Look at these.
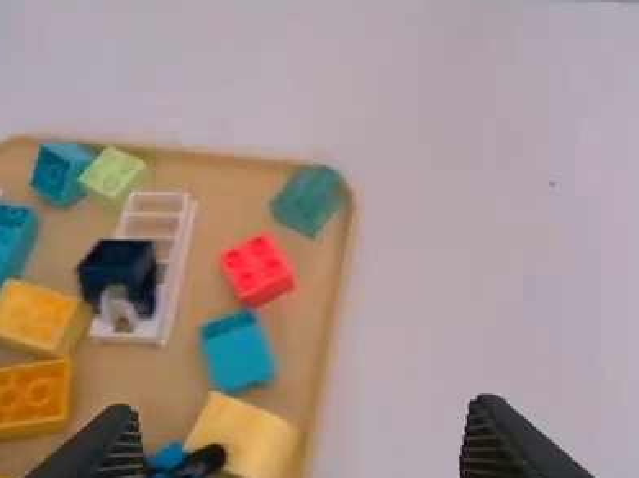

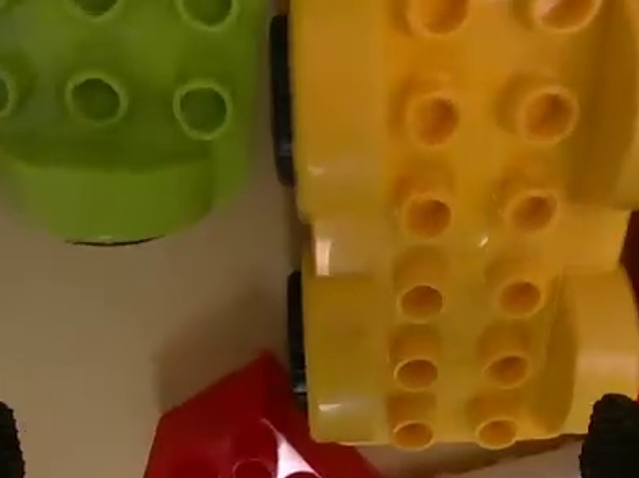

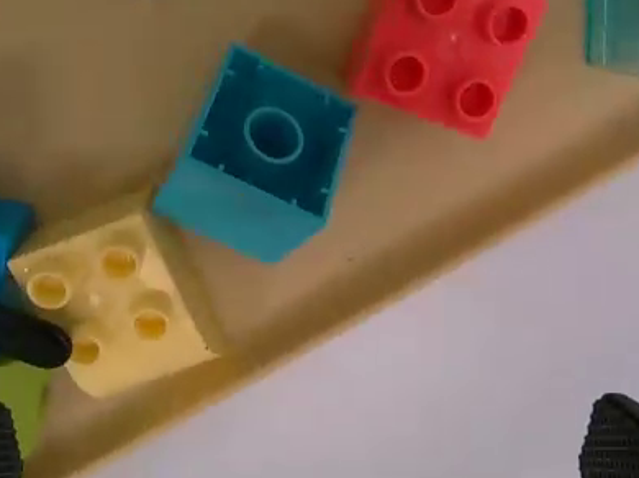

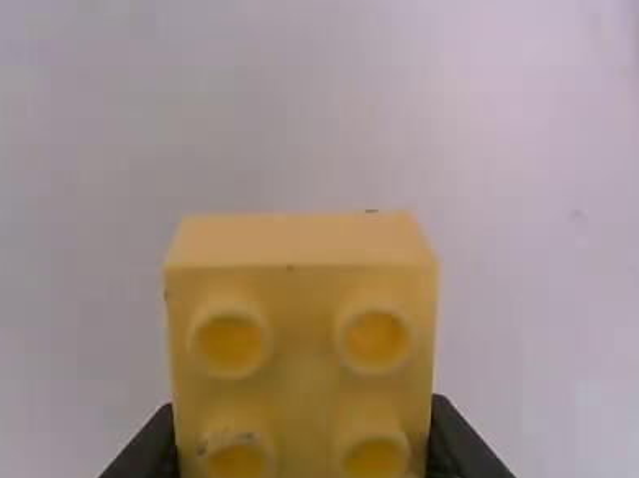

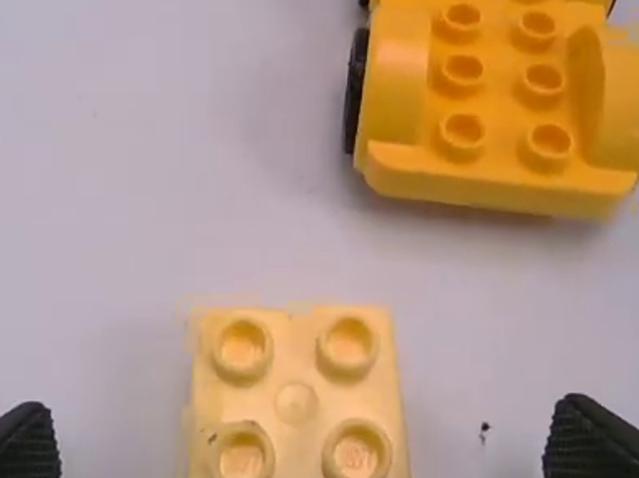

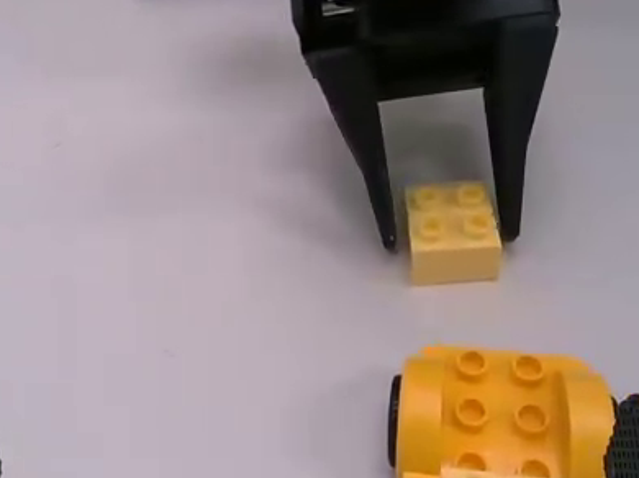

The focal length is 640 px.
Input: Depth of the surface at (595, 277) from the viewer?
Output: approx. 240 mm
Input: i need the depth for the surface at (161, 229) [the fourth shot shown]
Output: approx. 188 mm
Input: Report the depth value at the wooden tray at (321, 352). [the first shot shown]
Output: approx. 349 mm
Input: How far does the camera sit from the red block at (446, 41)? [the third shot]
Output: approx. 132 mm
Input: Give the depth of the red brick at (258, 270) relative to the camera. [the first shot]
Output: approx. 360 mm
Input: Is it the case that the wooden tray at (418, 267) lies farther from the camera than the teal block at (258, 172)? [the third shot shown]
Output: yes
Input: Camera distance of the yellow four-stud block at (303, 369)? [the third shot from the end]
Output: approx. 83 mm
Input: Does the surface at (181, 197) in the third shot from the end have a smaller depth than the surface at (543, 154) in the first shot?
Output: yes
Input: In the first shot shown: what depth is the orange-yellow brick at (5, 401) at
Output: approx. 328 mm
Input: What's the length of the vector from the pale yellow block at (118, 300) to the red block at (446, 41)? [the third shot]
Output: approx. 91 mm
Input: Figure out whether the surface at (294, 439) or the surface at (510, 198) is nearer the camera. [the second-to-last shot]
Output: the surface at (294, 439)
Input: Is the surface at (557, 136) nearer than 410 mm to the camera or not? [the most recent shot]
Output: yes
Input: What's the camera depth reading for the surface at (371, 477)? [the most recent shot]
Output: approx. 197 mm
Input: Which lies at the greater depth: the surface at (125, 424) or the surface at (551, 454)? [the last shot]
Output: the surface at (125, 424)
